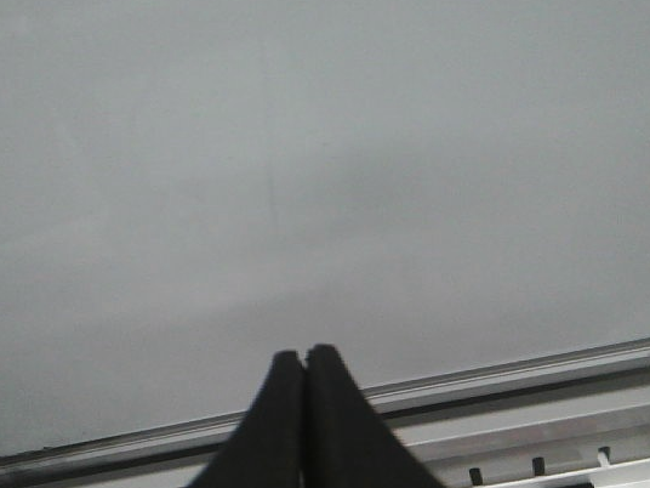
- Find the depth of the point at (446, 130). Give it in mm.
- ~228 mm.
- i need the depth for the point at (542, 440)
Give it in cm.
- ~35.8 cm.
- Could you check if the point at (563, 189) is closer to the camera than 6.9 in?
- No.
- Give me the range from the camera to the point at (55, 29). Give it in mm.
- ~198 mm.
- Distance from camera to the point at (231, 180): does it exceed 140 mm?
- Yes.
